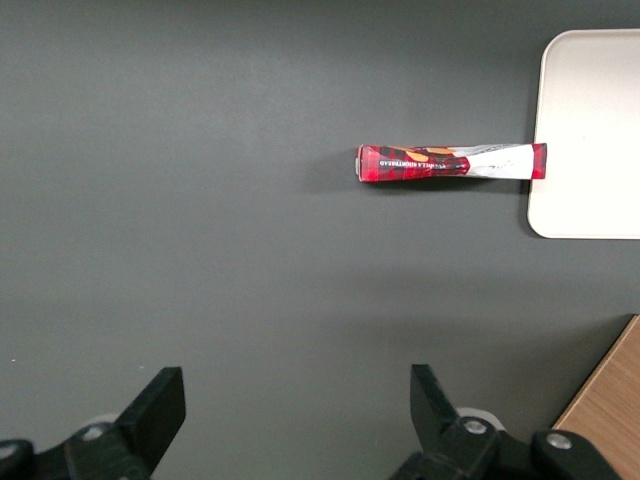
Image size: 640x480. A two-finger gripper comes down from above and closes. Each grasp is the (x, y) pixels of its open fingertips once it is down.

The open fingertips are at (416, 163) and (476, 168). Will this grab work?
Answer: No

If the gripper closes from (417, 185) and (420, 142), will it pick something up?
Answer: Yes

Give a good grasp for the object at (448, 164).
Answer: [[448, 184], [449, 145]]

